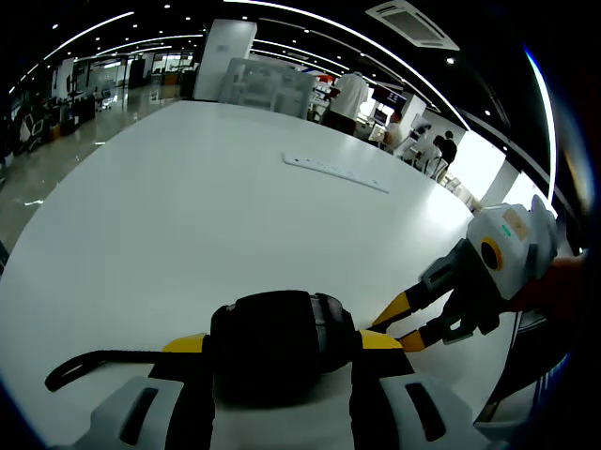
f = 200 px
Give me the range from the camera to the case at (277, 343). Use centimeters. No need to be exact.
7 cm.
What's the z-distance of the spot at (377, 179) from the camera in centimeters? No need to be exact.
The spot at (377, 179) sits about 51 cm away.
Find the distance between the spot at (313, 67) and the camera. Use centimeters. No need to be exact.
The depth is 442 cm.
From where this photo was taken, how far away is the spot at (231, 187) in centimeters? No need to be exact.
Roughly 27 cm from the viewpoint.
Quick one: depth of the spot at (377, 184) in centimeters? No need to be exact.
It's about 48 cm away.
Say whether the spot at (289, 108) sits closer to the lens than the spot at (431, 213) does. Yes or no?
no
